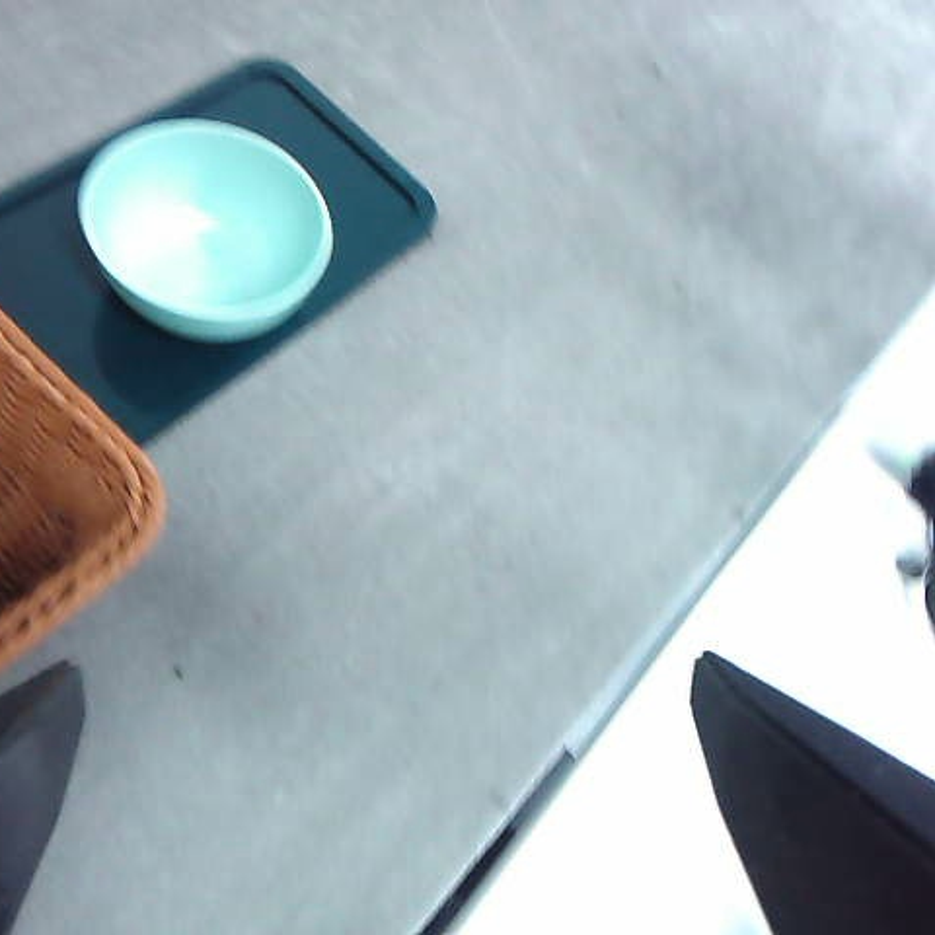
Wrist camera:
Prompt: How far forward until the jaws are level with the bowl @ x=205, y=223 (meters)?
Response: roughly 0.409 m

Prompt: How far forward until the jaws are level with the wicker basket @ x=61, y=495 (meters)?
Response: roughly 0.265 m

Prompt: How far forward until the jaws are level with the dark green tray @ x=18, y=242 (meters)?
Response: roughly 0.383 m

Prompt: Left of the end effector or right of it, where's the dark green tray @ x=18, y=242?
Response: left

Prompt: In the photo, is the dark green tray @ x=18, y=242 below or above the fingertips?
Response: above

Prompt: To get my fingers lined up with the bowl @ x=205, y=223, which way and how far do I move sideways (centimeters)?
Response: left: 10.5 cm

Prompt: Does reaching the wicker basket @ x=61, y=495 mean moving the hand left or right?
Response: left

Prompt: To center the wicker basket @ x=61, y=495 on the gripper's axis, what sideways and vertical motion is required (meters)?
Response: left: 0.150 m, down: 0.081 m

